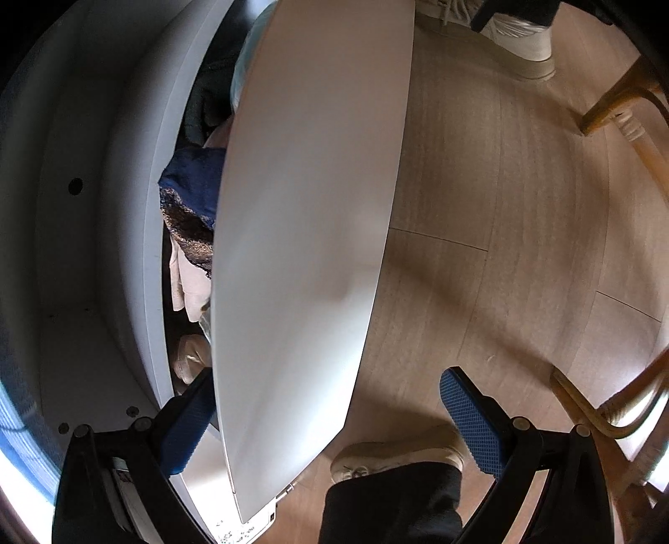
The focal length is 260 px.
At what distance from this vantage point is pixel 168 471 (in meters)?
0.051

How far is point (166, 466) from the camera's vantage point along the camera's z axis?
52 millimetres

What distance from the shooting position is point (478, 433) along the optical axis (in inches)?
2.75

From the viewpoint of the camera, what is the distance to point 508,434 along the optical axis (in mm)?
58
